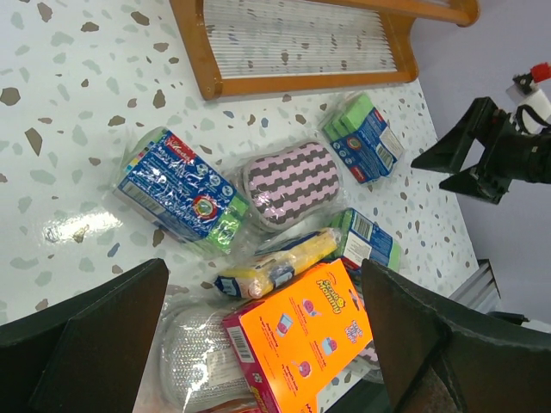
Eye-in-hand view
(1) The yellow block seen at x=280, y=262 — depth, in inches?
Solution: 14.0 in
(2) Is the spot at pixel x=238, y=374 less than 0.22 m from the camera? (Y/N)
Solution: N
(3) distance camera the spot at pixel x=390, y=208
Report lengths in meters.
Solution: 0.617 m
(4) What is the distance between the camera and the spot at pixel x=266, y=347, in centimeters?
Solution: 30.7 cm
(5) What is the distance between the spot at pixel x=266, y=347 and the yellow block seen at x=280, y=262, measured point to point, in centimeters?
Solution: 8.6 cm
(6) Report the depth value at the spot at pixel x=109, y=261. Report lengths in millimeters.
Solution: 334 mm
